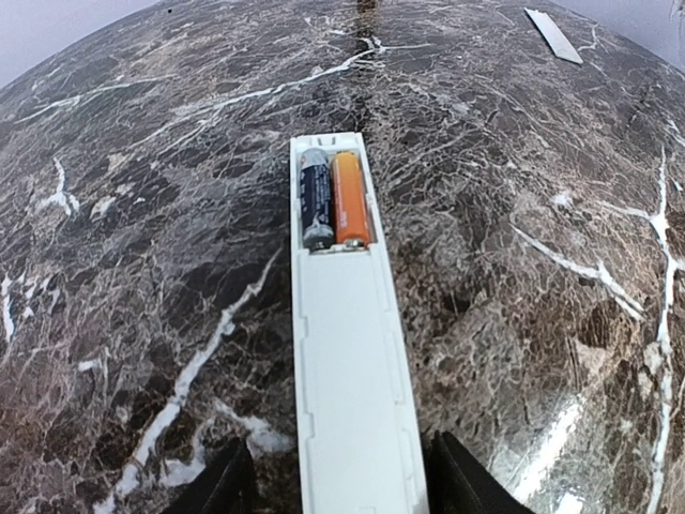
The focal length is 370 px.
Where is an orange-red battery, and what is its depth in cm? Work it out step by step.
Position in the image: (353, 232)
Edges: (334, 201), (364, 198)
Apparent size = sqrt((364 - 334)**2 + (201 - 198)**2) = 30 px
Actual size ~ 1.0 cm
Distance from the camera = focal length * actual size / apparent size = 370 * 1.0 / 30 = 12.3 cm
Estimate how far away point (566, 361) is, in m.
0.109
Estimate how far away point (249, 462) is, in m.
0.093
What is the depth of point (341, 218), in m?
0.116
